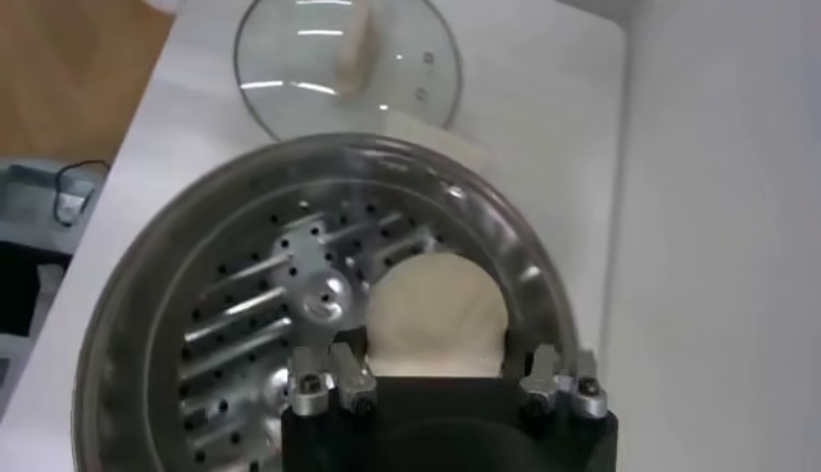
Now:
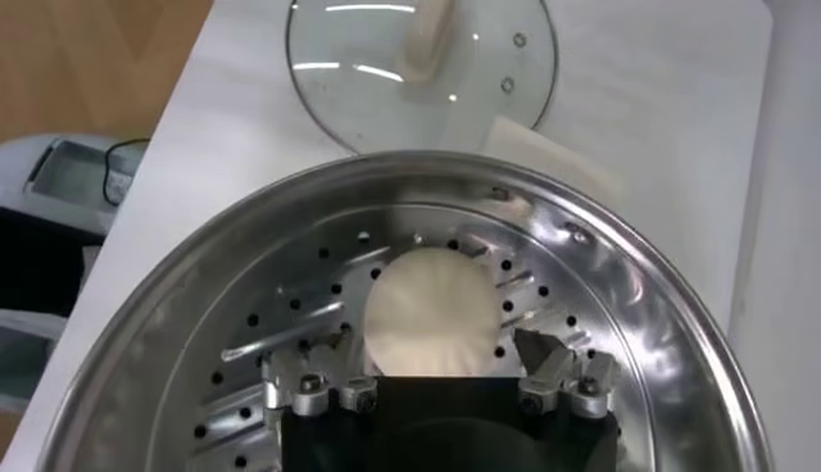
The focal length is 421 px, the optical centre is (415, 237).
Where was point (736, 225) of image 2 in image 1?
[608, 197]
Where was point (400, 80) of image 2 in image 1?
[334, 93]
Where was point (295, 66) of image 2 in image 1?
[244, 85]
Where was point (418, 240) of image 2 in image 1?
[346, 205]
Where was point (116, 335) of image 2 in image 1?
[128, 265]
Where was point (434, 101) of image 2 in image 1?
[362, 110]
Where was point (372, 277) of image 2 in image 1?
[312, 234]
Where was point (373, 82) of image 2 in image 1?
[312, 96]
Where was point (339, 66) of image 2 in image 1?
[282, 83]
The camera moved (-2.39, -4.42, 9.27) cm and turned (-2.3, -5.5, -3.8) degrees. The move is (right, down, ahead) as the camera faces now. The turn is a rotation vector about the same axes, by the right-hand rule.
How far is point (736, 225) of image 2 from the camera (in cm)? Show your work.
Match in image 1: (608, 197)
Lens distortion: small
Without the rotation = (608, 197) rotated by (2.3, 5.5, 3.8) degrees = (663, 192)
Parallax in x = 663 − 736 = -73 px
Pixels from centre = 663 − 415 = 248 px
Depth = (focal length × move right − pixels from centre × move ahead) / parallax = (421 × (-2.39) − 248 × 9.27) / (-73) = (-1006.19 − 2298.96) / (-73) = -3305.15 / (-73) = 45.3 cm
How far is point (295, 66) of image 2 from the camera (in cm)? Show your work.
Match in image 1: (244, 85)
Lens distortion: small
Without the rotation = (244, 85) rotated by (2.3, 5.5, 3.8) degrees = (298, 61)
Parallax in y = 61 − 66 = -5 px, too small to triangulate
Depth by eye ≈ 42.8 cm
